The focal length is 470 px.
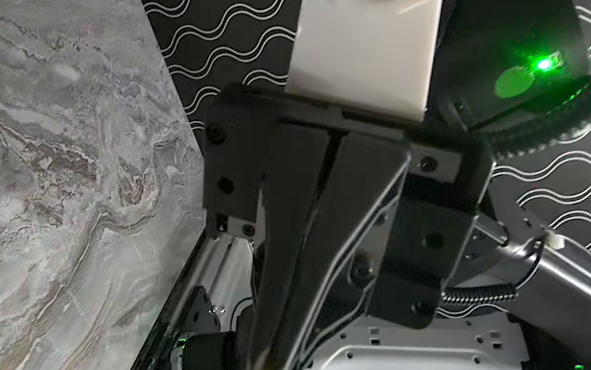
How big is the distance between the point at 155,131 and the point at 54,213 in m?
0.21

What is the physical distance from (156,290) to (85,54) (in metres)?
0.24

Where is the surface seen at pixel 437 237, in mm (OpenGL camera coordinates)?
(55, -20, -194)

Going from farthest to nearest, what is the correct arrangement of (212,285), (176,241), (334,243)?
(212,285)
(176,241)
(334,243)

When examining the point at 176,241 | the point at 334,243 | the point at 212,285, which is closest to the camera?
the point at 334,243

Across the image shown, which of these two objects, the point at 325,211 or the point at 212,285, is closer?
the point at 325,211

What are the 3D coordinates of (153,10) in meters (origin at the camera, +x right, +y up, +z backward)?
(-0.193, 0.214, -0.630)

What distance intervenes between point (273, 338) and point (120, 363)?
34.0 centimetres

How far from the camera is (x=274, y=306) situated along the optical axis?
0.13 m

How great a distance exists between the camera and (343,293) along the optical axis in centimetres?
17.2

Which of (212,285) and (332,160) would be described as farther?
(212,285)

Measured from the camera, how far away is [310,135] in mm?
162

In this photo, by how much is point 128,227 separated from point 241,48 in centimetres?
29.3

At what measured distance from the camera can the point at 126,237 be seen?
0.45 m

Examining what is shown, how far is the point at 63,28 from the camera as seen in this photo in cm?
42.9

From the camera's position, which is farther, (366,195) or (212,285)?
(212,285)

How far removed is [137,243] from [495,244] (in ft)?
1.09

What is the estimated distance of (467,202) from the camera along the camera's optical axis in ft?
0.62

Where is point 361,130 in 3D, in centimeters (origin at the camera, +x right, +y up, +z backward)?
(2.1, 1.6, -16.5)

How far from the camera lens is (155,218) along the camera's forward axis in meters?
0.51

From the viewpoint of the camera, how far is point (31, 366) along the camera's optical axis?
0.31 m

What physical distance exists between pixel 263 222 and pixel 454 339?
0.963ft

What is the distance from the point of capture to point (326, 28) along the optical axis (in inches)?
6.40
